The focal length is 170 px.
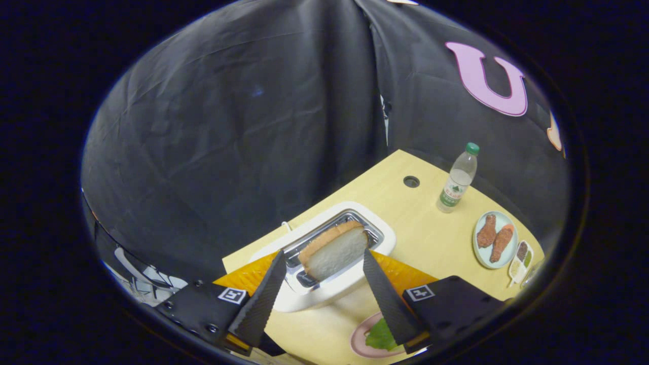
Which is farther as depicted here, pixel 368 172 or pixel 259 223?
pixel 259 223

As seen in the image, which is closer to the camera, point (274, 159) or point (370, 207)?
point (370, 207)

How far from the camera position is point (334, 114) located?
56.9 cm

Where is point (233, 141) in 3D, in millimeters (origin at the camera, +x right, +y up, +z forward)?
(-303, 173, 447)

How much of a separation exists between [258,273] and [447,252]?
0.408 meters

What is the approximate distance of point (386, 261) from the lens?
0.117m

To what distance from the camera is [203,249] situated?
58.3 centimetres

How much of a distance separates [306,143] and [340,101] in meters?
0.228

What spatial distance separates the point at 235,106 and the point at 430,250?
2.282 ft

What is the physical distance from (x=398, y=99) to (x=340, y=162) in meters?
0.405

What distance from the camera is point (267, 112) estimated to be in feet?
1.478

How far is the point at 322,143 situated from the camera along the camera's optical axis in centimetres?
60.4

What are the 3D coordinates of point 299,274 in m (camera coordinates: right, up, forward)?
(-0.038, -0.124, 0.184)

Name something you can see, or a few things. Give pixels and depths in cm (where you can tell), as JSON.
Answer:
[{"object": "small compartment dish", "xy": [521, 260]}, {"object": "light plate", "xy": [495, 261]}, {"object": "pink plate", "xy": [357, 341]}, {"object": "white toaster", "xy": [325, 296], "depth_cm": 15.6}, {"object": "water bottle", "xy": [457, 178]}, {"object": "pale wooden table", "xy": [430, 238], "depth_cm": 34.1}]

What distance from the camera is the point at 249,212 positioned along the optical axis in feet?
2.018

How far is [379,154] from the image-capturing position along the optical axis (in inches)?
30.63

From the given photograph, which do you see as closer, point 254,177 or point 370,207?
point 370,207

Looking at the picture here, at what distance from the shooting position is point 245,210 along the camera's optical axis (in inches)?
23.60
